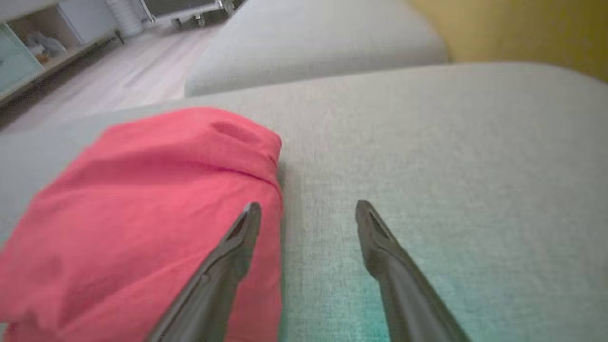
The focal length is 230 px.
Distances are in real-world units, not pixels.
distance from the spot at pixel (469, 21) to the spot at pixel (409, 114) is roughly 14.2 inches
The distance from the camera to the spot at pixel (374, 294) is 4.6 inches.
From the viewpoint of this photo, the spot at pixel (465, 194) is 5.8 inches away.
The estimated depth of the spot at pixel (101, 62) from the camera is 79.3 inches.
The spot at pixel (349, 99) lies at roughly 9.5 inches from the camera.
